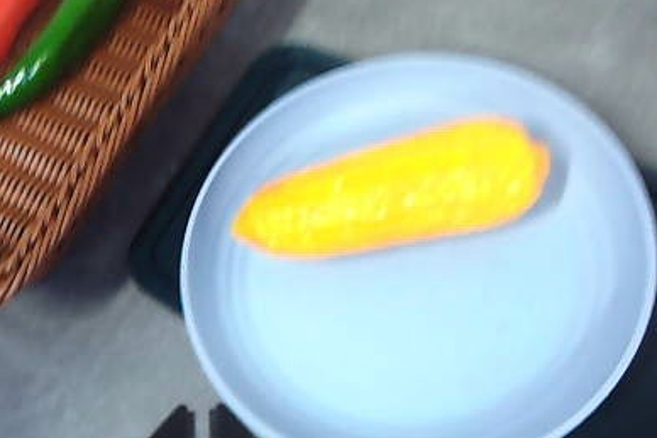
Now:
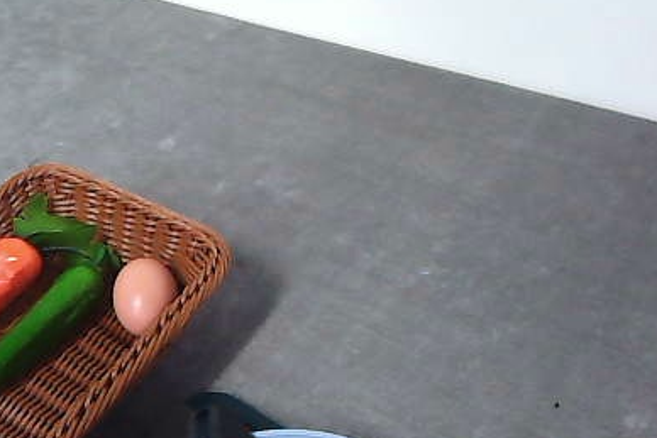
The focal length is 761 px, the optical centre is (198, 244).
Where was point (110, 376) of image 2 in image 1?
[167, 38]
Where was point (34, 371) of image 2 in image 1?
[89, 59]
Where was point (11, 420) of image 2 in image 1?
[72, 111]
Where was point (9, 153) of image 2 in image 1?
out of view
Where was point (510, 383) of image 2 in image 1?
out of view
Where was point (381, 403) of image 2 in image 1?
[480, 19]
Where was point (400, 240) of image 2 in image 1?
out of view
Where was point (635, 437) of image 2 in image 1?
out of view
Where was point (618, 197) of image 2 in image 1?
out of view
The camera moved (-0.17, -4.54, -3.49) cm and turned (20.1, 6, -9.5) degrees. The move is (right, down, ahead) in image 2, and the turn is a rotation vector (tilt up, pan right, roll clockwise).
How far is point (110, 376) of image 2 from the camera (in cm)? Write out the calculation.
Same point in image 1: (167, 38)
Lens distortion: small
With the camera's turn undone = (167, 38) rotated by (-20.1, -6, 9.5) degrees = (100, 300)
Parallax in y = 300 - 376 = -76 px
Pixels from centre = 300 - 244 = 56 px
Depth = (focal length · move down - pixels from centre · move ahead) / parallax = (761 · (-4.54) - 56 · (-3.49)) / (-76) = (-3454.94 - (-195.44)) / (-76) = -3259.5 / (-76) = 42.9 cm
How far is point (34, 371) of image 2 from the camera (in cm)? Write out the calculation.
Same point in image 1: (89, 59)
Lens distortion: small
With the camera's turn undone = (89, 59) rotated by (-20.1, -6, 9.5) degrees = (20, 306)
Parallax in y = 306 - 371 = -65 px
Pixels from centre = 306 - 244 = 62 px
Depth = (focal length · move down - pixels from centre · move ahead) / parallax = (761 · (-4.54) - 62 · (-3.49)) / (-65) = (-3454.94 - (-216.38)) / (-65) = -3238.56 / (-65) = 49.8 cm
